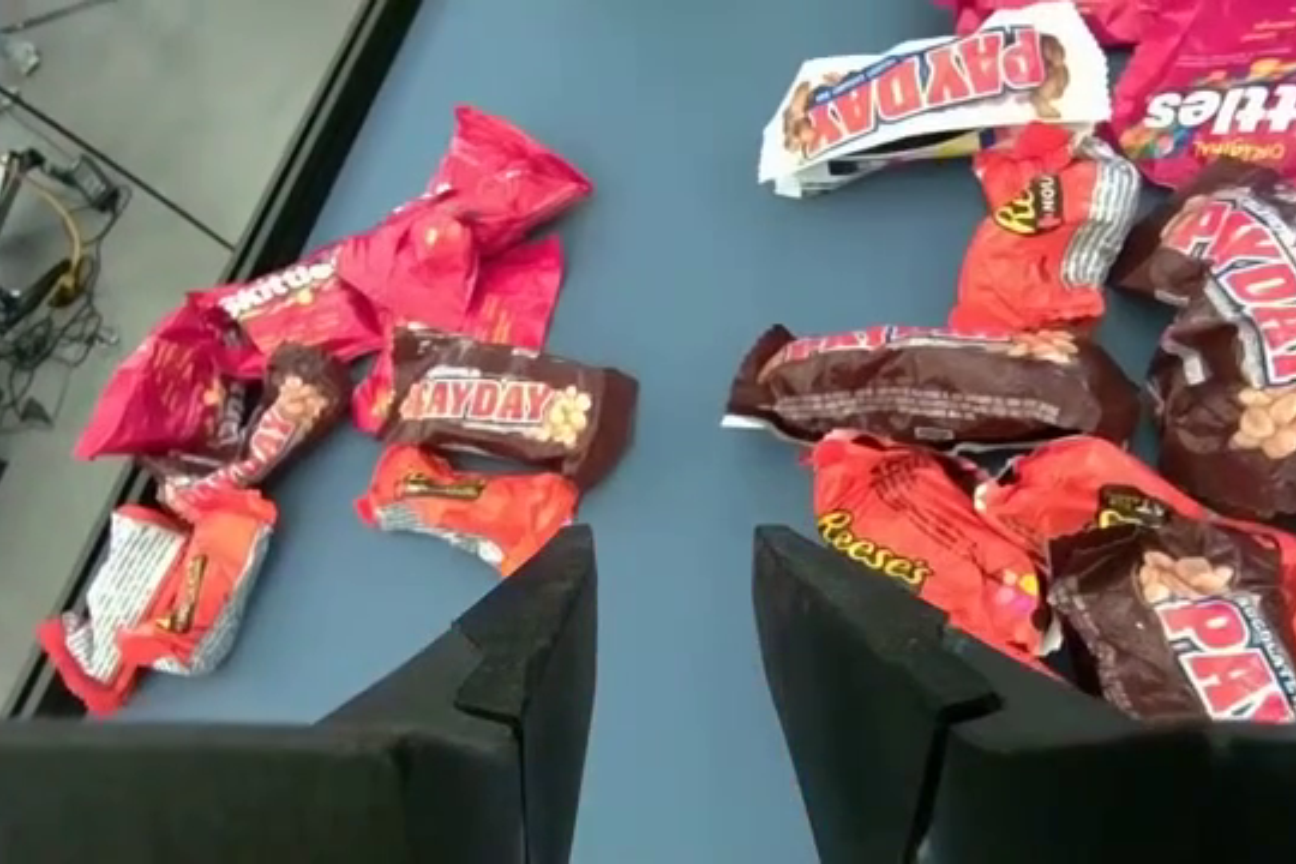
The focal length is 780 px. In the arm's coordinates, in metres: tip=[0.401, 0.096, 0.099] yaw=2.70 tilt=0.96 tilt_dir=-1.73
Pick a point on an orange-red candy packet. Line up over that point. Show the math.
Orange-red candy packet: at (1059, 183)
Spot straight below the gripper: (802, 719)
Gap right in the picture: about 0.088 m
Gap up in the picture: about 0.119 m
Picture right, in the arm's axes = (cos(yaw), sin(yaw)) = (cos(2.70), sin(2.70)) = (-0.904, 0.427)
Picture up, in the arm's axes = (-sin(yaw), cos(yaw)) = (-0.427, -0.904)
Move = gap right * picture right + gap up * picture up = 0.088 * (-0.904, 0.427) + 0.119 * (-0.427, -0.904) = (-0.130, -0.070) m
New position = tip + move = (0.401, 0.096) + (-0.130, -0.070) = (0.271, 0.026) m
Distance to move = sqrt((-0.130)^2 + (-0.070)^2) = 0.148 m
Lined up before moving (within 0.02 m)? 0.148 >= 0.02, so no
